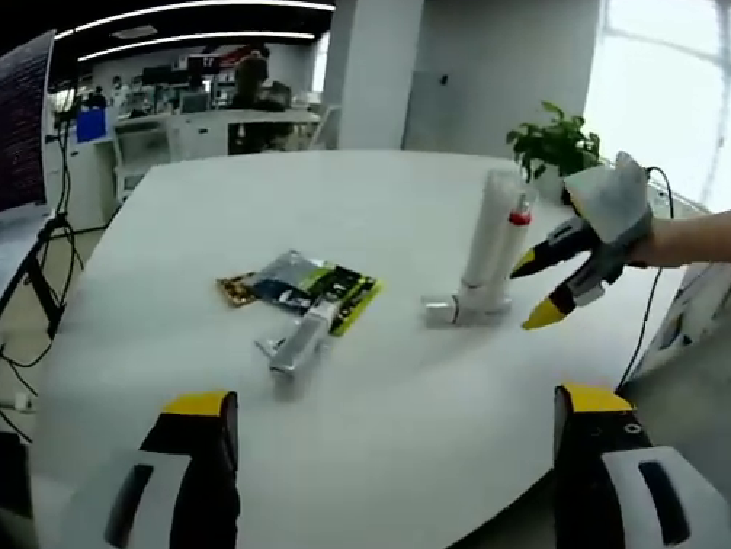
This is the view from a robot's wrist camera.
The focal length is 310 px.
> Calculate the distance from the silver bottle at pixel (445, 310) to the table at pixel (361, 455). In cm, please. A rough figure will do.
21
> From the camera's point of view, is the potted plant at pixel (557, 143) more than 50cm away? Write 1 for yes and 0 for no.
1
> Work out how far the spot at (380, 103) is from the camera's viewpoint. In cm, please. A rough figure will do.
273
> Find the depth of the table at pixel (361, 455). In cm, please. A rough figure will do.
23
> How far are the potted plant at pixel (557, 143) and the spot at (391, 327) from each other? In cm, please. A rough figure will do.
90
> By how much does the camera's distance to the spot at (243, 79) exceed its distance to the spot at (391, 327)? In cm, please. A rough figure will do.
273
> which of the silver bottle at pixel (445, 310) and the spot at (637, 124) does the camera see from farther away
spot at (637, 124)
> If you stretched a string from the spot at (380, 103) straight to the spot at (243, 79), how long would it be? In cm, please. A rough figure will do.
190
